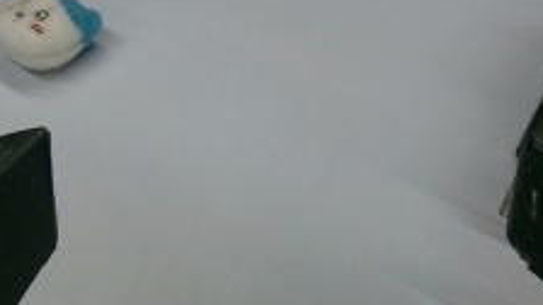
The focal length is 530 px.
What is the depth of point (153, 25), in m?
0.344
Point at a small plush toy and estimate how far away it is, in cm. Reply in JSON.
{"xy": [44, 27], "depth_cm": 29.5}
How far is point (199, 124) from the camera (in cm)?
28.2
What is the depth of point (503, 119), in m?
0.274
